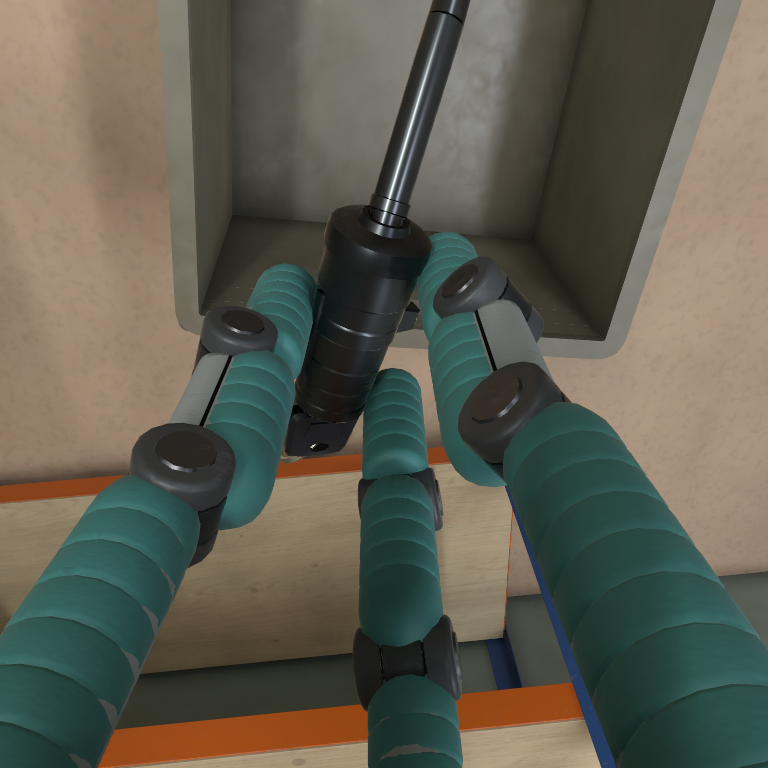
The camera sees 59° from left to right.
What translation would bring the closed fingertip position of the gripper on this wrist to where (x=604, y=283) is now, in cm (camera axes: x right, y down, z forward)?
(22.8, -9.2, 52.7)

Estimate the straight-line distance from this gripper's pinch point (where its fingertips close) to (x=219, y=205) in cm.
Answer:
63.2

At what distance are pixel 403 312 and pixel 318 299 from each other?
2.1cm

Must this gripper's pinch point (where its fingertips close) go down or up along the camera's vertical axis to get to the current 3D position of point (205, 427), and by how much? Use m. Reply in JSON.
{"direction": "down", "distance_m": 0.018}

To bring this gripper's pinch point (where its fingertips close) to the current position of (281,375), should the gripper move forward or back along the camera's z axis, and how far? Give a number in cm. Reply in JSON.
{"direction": "back", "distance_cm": 3.9}

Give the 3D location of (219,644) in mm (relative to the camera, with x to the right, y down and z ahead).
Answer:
(-301, 476, 1239)

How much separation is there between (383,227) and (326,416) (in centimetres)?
5.2

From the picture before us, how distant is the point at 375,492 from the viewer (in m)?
0.146

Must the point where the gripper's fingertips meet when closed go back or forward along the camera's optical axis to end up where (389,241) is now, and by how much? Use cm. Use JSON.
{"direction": "back", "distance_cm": 2.0}

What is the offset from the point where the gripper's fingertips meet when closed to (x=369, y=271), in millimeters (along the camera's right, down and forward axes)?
(-1, -13, -21)

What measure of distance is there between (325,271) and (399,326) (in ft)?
0.093

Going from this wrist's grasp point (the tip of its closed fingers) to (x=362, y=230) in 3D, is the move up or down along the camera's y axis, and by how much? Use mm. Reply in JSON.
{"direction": "up", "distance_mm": 22}

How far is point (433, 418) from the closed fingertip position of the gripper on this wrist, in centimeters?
96.4

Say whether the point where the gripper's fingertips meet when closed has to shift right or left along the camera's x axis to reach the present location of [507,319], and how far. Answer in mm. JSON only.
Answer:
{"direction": "right", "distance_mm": 24}

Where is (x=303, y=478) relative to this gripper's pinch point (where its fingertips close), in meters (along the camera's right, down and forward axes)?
(-0.122, 0.156, 0.876)

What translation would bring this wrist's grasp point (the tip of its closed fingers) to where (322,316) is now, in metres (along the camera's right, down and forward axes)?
(-0.012, -0.005, -0.008)

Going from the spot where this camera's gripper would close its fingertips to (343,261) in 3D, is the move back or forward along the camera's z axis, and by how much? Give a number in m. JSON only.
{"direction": "back", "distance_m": 0.020}

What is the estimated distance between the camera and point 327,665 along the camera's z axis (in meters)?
1.270

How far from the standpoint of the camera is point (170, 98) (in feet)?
1.747

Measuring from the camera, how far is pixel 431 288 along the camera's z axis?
142 millimetres
